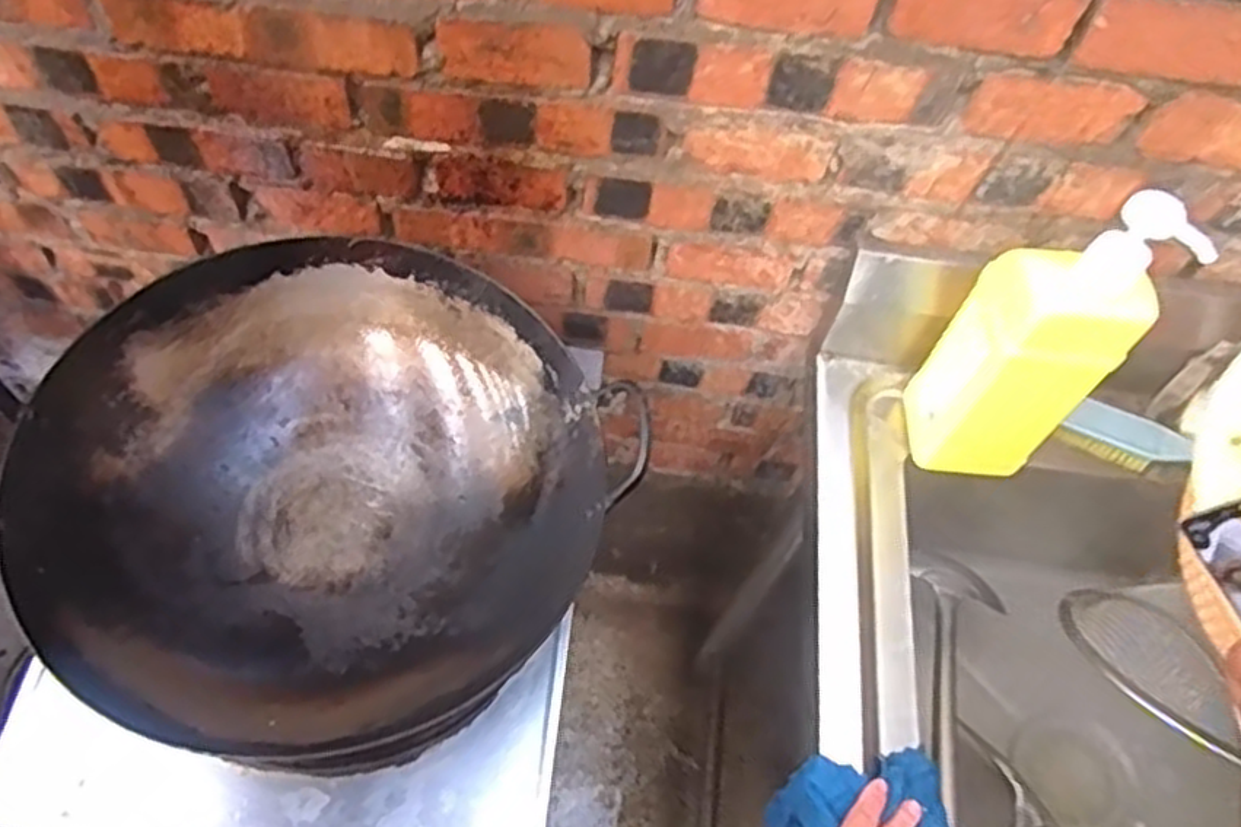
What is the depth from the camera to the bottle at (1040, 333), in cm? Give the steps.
Edge pixels: (1173, 193), (910, 460)
Real span across the view ≈ 27.7 cm
Apparent span = sqrt((1173 - 910)^2 + (460 - 193)^2) = 375 px
Focal length ≈ 910 px
Depth = focal length * real span / apparent span = 910 * 27.7 / 375 = 67.2 cm
